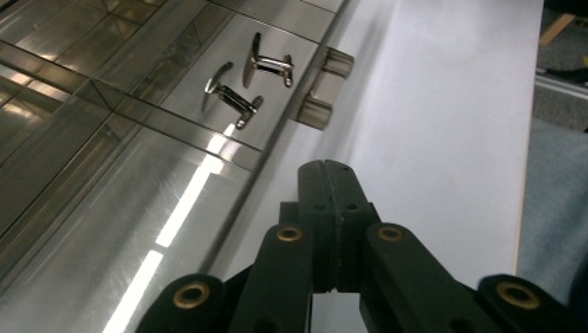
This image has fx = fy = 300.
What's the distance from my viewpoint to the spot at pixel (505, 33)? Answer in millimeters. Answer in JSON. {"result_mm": 199}
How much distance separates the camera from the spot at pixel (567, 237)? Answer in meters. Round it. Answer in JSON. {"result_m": 0.23}
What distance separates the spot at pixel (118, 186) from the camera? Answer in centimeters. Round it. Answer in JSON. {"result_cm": 14}
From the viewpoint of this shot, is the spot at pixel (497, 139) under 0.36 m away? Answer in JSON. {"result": true}
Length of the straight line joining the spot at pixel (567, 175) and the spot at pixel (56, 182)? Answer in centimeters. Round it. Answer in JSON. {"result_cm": 35}
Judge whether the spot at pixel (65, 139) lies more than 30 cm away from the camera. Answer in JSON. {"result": false}
